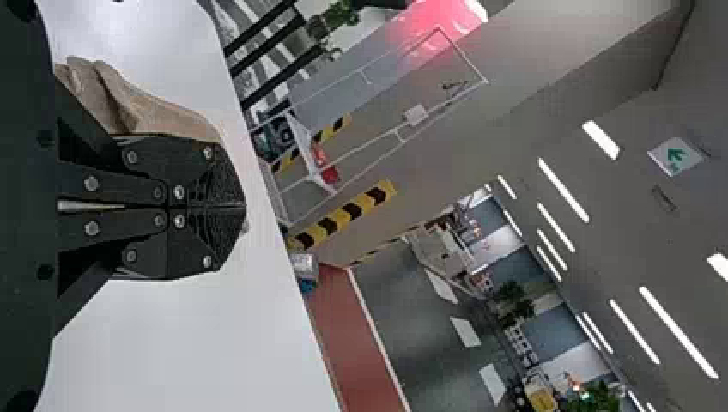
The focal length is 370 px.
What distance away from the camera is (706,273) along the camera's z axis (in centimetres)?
348.1

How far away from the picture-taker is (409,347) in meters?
3.647

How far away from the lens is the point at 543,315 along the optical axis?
44.960 feet

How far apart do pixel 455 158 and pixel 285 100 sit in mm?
1402

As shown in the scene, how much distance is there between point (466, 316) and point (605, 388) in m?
3.522

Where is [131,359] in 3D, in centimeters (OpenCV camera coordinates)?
(-19.0, 12.4, 29.5)

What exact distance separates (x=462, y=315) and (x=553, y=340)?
24.621ft

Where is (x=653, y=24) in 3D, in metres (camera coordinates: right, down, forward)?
(1.563, -0.990, 2.036)

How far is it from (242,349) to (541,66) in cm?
232.2

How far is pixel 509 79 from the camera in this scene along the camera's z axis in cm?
223.2

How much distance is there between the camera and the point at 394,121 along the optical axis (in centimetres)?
249.2

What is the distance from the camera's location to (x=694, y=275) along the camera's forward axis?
12.205ft

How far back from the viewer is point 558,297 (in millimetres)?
13619

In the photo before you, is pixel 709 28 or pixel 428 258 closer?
pixel 709 28

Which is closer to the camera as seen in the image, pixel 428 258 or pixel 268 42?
pixel 268 42

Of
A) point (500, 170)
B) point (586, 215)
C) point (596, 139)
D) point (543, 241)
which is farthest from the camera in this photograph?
point (543, 241)

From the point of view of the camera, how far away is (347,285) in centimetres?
309.1
